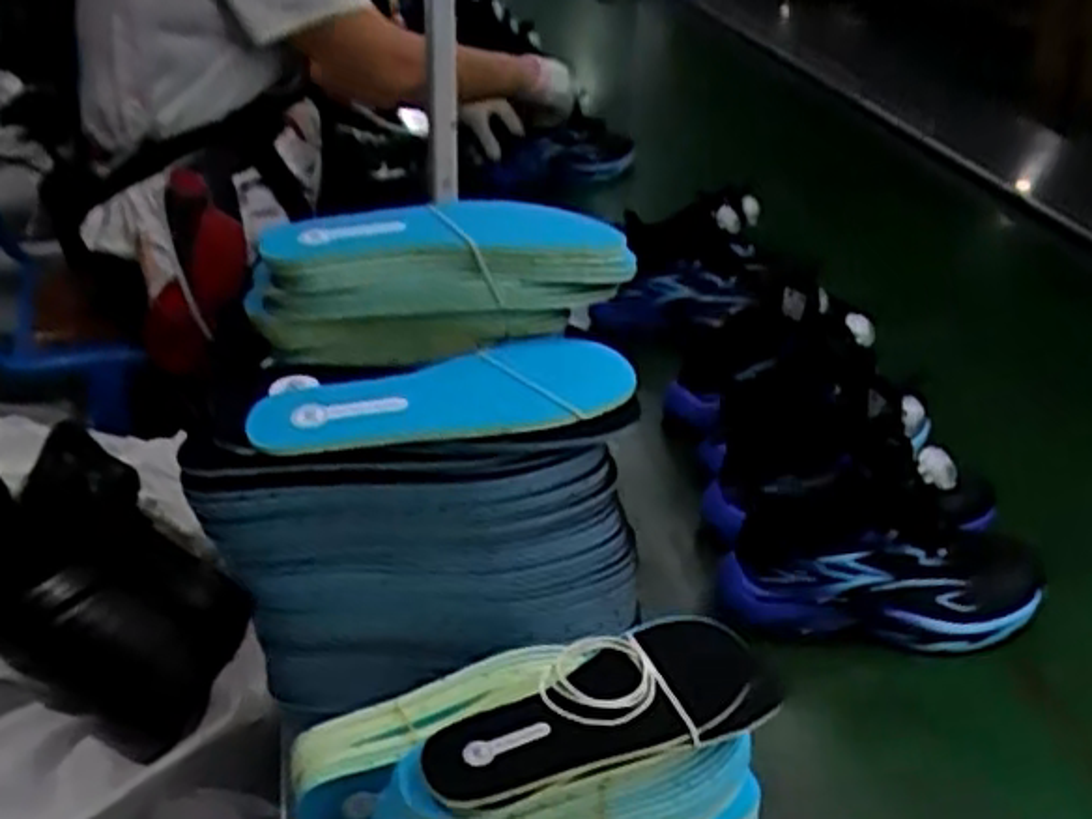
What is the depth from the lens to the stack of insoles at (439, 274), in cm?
61.3
